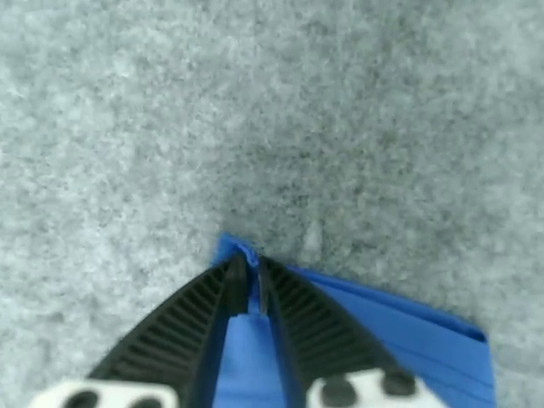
Query: How far apart, point to point, are point [119, 79] and point [207, 164] (millimeters)?
Result: approximately 35mm
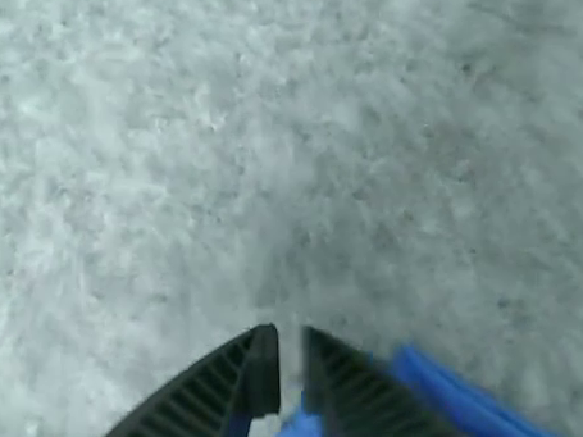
Query: How far apart, point to point, are point [387, 412] and point [227, 158] (millimeters)?
Result: approximately 66mm
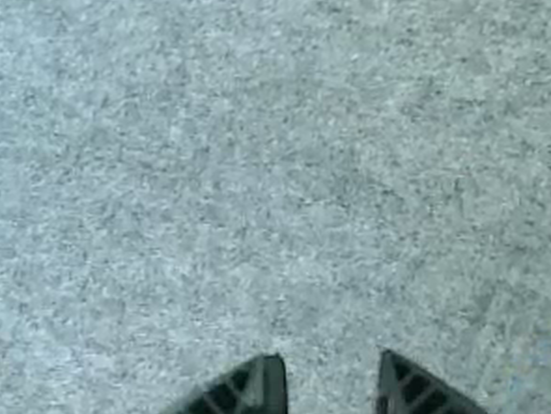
Query: How far apart, point to point, are point [10, 166] and point [380, 267] (millimeters)?
Result: approximately 157mm
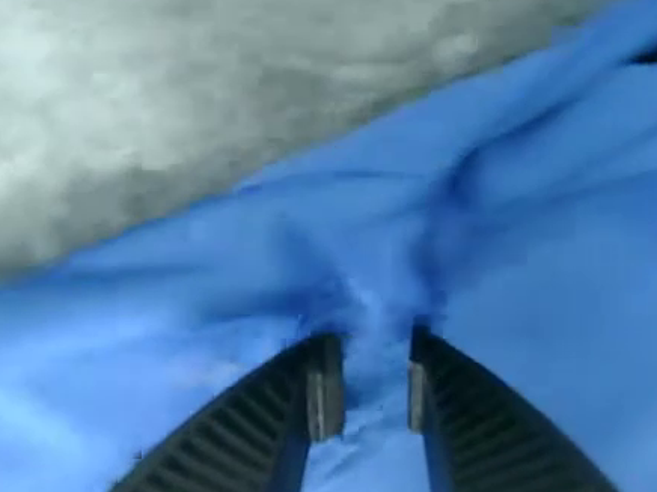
Query: How far apart, point to point, are point [537, 133] and point [651, 352] (millimeters)?
Result: approximately 57mm
